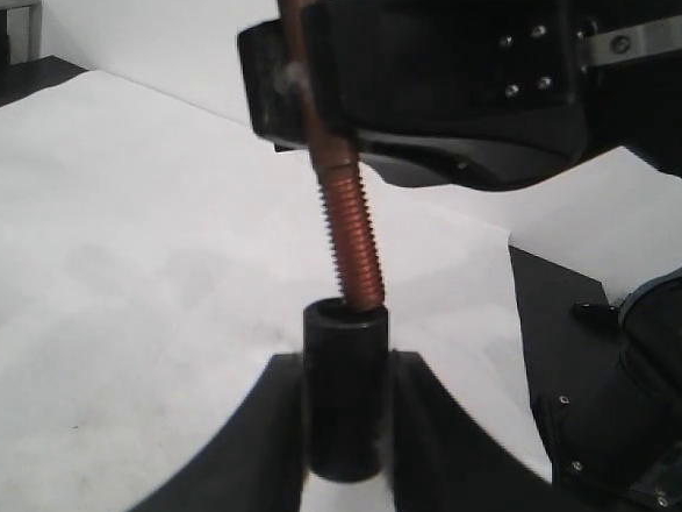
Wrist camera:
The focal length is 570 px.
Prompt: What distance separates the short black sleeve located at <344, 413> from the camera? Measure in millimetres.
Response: ~103 millimetres

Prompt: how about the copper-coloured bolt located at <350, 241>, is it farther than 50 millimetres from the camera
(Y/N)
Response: Y

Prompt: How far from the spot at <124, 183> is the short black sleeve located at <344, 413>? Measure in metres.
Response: ~0.513 metres

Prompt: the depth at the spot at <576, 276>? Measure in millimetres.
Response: ~694 millimetres

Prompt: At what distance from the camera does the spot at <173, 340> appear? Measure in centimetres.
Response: ~42.3 centimetres

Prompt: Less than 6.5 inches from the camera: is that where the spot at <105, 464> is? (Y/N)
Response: N

